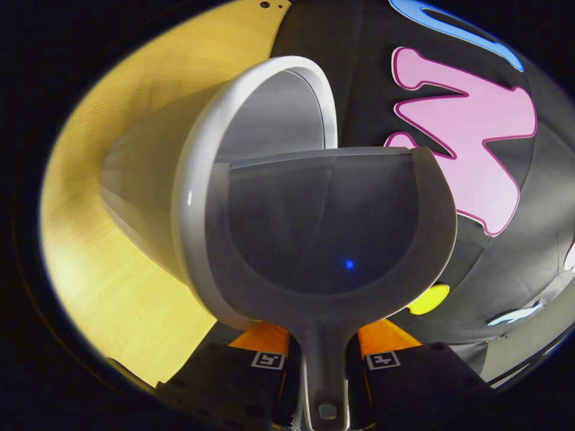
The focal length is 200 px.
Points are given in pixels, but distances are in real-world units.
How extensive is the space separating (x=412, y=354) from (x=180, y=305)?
0.398 metres

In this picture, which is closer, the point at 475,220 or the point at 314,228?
the point at 314,228

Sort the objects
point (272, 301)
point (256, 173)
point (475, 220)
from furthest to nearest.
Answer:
1. point (475, 220)
2. point (256, 173)
3. point (272, 301)

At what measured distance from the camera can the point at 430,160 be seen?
0.126m

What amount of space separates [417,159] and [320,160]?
9.1 centimetres

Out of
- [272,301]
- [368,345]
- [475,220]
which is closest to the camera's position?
[368,345]

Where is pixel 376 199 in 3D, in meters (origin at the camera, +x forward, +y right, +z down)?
(0.138, 0.069, -0.015)

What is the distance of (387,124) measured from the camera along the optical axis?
408 mm

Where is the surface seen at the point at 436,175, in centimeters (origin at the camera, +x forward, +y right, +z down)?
(12.0, 12.1, -4.0)

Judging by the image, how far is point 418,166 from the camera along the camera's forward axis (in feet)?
0.449

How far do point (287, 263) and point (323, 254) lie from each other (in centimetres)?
2.9

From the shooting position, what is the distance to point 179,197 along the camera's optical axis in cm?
5.8

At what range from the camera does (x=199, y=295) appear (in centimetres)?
7.1

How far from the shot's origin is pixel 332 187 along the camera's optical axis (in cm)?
14.8

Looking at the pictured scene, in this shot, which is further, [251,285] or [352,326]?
[251,285]

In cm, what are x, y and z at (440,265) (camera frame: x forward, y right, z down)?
(8.6, 9.3, 3.5)

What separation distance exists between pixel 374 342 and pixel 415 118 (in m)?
0.535

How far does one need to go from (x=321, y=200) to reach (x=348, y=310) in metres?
0.095

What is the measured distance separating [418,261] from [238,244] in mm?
143

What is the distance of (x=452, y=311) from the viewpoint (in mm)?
493

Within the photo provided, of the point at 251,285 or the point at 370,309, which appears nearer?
the point at 370,309

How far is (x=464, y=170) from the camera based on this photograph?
1.079 feet

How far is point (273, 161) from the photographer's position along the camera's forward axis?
0.549ft
